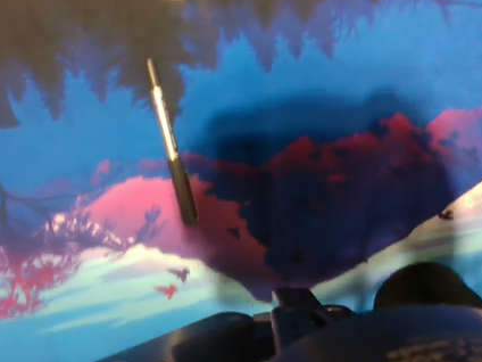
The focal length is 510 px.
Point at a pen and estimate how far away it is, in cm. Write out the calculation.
Location: (173, 144)
Edge pixels: (149, 58), (191, 223)
Apparent size = √((191 − 149)² + (223 − 58)²) = 170 px
Physical size ≈ 13.8 cm
Distance = focal length × physical size ÷ apparent size = 510 × 13.8 ÷ 170 = 41.4 cm
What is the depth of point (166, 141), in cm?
41.1
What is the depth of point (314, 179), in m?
0.42
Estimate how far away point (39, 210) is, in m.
0.42
